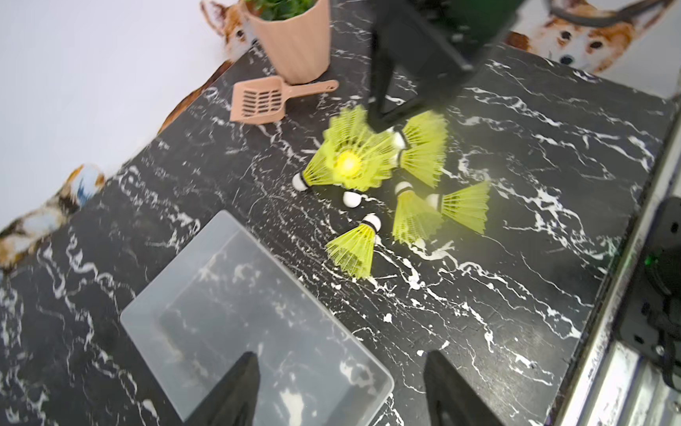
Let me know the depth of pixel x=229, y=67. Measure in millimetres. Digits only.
556
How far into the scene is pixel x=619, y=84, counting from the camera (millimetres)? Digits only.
420
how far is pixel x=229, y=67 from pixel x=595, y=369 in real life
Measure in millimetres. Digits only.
728
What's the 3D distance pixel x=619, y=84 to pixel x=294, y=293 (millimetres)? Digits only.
591
